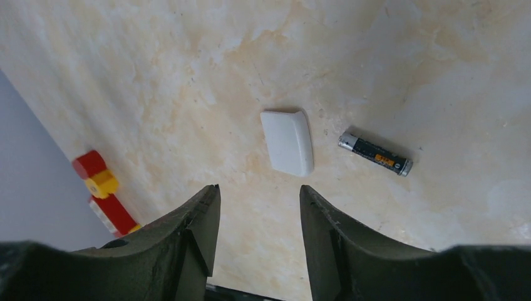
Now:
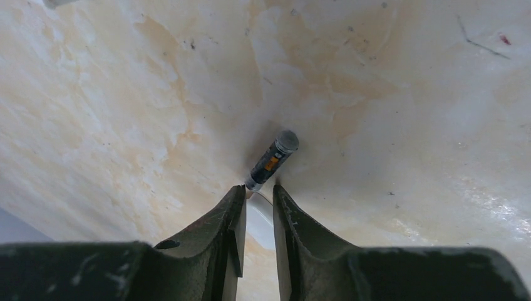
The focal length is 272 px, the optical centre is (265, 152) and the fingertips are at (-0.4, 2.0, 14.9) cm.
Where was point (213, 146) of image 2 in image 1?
[292, 53]
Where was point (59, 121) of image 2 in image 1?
out of view
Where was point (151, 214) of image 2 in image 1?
[172, 102]
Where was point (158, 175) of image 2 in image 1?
[212, 64]
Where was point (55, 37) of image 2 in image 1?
out of view
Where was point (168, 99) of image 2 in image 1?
out of view
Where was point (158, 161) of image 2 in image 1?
[222, 50]
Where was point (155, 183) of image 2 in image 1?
[202, 71]
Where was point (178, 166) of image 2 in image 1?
[241, 61]
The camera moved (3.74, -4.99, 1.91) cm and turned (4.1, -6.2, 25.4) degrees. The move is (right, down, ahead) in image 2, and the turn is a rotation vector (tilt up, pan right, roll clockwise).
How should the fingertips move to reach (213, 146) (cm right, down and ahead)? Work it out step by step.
In image 1: (292, 53)
Lens distortion: small
Corrected for the turn = (292, 53) rotated by (-4.1, 6.2, -25.4) degrees = (280, 65)
Shift in y = 65 − 146 = -81 px
Pixels from centre = 65 − 152 = -87 px
Depth = (focal length × move down − pixels from centre × move ahead) ÷ shift = (272 × (-4.99) − (-87) × 1.91) ÷ (-81) = (-1357.28 − (-166.17)) ÷ (-81) = -1191.11 ÷ (-81) = 14.7 cm
Right of the camera = (x − centre x) × depth ÷ focal length = (213 − 265) × 14.7 ÷ 272 = -2.8 cm
Down from the camera = (y − centre y) × depth ÷ focal length = (146 − 152) × 14.7 ÷ 272 = -0.3 cm
From the fingertips = (right, down, depth) − fingertips = (-2.8, -0.3, 14.7) − (-0.4, 2.0, 14.9) = (-2.4, -2.3, -0.2) cm
Would closing now pinch that exact spot? no
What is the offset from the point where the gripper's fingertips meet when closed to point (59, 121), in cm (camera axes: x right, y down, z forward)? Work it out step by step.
In image 1: out of view, so can't triangulate
Depth ≈ 20.4 cm
Right of the camera ≈ -15.7 cm
Down from the camera ≈ -2.3 cm
From the fingertips = (right, down, depth) − fingertips = (-15.7, -2.3, 20.4) − (-0.4, 2.0, 14.9) = (-15.3, -4.3, 5.5) cm
Would closing now pinch that exact spot? no
